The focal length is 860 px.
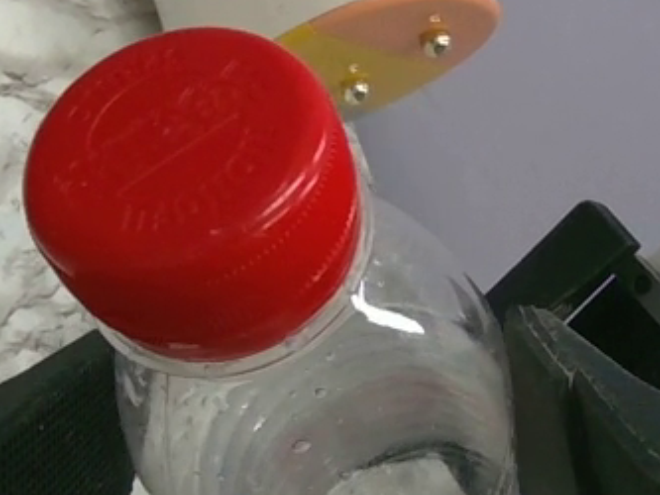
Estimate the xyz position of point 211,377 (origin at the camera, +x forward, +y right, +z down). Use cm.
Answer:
(10.0, -1.4, 1.5)

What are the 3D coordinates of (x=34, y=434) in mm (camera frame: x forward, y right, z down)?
(99, -33, 21)

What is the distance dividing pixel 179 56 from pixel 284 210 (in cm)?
2.1

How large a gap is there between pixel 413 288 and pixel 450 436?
0.027 meters

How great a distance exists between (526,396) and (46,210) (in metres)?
0.079

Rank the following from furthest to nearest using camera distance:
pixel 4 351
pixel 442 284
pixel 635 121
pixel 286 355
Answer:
pixel 635 121, pixel 4 351, pixel 442 284, pixel 286 355

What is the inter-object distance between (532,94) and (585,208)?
63.8 centimetres

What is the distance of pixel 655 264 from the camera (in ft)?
0.874

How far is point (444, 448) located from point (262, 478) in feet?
0.102

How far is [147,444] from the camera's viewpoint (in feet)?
0.408

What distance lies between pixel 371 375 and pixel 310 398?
0.40 inches

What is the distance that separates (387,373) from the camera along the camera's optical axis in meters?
0.125

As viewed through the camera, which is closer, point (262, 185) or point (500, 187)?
point (262, 185)

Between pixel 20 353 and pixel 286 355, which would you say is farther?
pixel 20 353

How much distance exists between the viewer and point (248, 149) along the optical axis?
0.080 metres

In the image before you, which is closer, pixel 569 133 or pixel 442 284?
pixel 442 284

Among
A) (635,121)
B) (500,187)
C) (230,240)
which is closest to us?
(230,240)

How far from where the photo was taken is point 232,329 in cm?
8.5

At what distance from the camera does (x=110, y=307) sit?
0.274ft

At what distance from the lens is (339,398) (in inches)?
4.80

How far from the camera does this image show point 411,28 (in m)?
0.588

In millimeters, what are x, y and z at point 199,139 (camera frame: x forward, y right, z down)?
(81, -12, -10)

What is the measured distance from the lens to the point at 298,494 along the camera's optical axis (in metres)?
0.128
